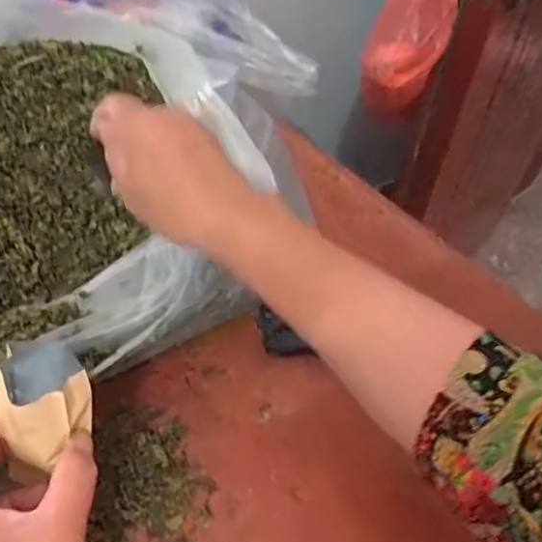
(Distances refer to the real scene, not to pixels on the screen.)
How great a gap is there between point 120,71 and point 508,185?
126.5 centimetres

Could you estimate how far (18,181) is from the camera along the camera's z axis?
1.596 feet

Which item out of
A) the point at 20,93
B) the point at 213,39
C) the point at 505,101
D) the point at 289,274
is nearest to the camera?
the point at 289,274

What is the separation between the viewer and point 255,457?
420 millimetres

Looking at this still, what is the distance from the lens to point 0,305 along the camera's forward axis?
1.454ft

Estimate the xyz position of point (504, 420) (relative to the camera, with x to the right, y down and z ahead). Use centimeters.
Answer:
(11.6, 7.4, 30.5)

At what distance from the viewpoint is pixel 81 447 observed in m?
0.335

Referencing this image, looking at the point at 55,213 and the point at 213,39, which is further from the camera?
the point at 213,39

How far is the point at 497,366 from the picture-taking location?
317 mm

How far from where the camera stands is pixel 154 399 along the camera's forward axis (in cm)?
44.0

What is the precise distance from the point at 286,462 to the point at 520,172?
1349 mm

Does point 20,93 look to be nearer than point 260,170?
No

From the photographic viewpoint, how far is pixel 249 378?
1.501 ft

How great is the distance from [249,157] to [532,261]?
1.333 metres

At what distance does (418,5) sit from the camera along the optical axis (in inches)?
24.71

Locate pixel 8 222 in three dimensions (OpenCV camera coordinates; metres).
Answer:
(-0.203, -0.038, 0.470)

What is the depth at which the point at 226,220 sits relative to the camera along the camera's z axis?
35.6cm

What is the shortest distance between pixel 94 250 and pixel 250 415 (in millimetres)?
177

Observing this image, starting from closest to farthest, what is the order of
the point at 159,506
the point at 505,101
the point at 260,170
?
the point at 159,506 → the point at 260,170 → the point at 505,101

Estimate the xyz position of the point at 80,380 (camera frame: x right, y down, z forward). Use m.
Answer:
(-0.100, 0.057, 0.320)

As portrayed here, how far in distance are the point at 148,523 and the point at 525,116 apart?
1.324 meters

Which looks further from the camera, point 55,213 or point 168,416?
point 55,213
